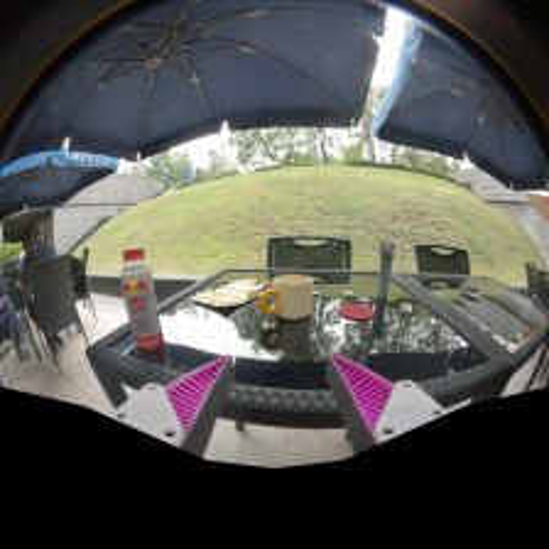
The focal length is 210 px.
Q1. distance from camera to the bottle at (140, 297), in cm? Tell me briefly.
A1. 29.0 cm, roughly.

Q2. Which is farther away in this picture, the cup at (295, 295) or the dark tumbler at (383, 265)? Answer in a sentence.
A2. The dark tumbler is farther.

Q3. Tell me the distance from the viewpoint to the spot at (229, 219). [cm] Answer in a sentence.
A3. It's 405.1 cm away.

Q4. Does the gap between the lens and the plate at (226, 297) exceed 140 cm?
A4. no

Q5. Determine whether the spot at (422, 383) is located at a distance greater than 10 cm from the camera.
A5. yes

Q6. I'm trying to figure out if the spot at (295, 332) or the spot at (422, 128) is closer to the camera. Which? Answer in a sentence.
A6. The spot at (295, 332) is nearer.

